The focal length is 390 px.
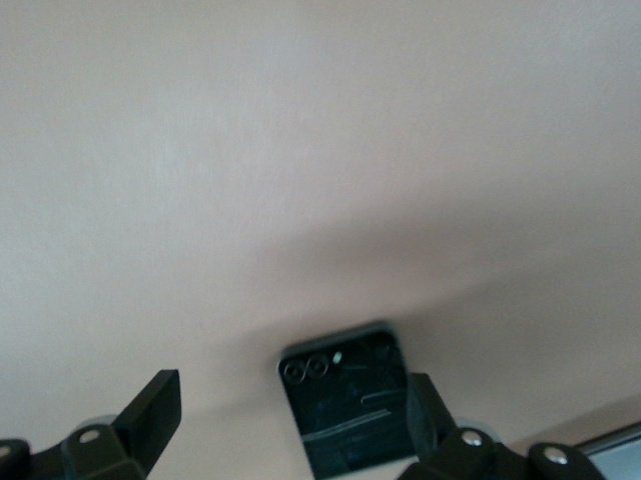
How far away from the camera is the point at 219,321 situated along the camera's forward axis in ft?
0.77

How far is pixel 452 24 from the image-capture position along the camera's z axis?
0.21m

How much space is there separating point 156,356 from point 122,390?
0.106 feet

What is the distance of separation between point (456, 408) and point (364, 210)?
0.14 meters

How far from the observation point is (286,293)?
0.761 feet

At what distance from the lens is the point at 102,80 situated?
0.22 m

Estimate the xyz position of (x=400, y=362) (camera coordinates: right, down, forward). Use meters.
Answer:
(0.044, 0.069, 0.219)

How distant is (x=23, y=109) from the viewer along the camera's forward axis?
0.22 m

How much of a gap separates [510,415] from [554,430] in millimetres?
29

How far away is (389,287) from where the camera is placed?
9.06 inches

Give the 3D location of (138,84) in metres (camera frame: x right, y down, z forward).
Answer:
(-0.106, -0.090, 0.221)

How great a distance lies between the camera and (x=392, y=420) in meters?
0.22

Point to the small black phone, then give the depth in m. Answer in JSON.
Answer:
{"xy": [346, 404], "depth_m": 0.222}

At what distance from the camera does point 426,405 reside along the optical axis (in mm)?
123

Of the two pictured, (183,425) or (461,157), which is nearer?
(461,157)

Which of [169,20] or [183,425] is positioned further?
[183,425]

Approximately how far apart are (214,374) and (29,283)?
12.6 centimetres
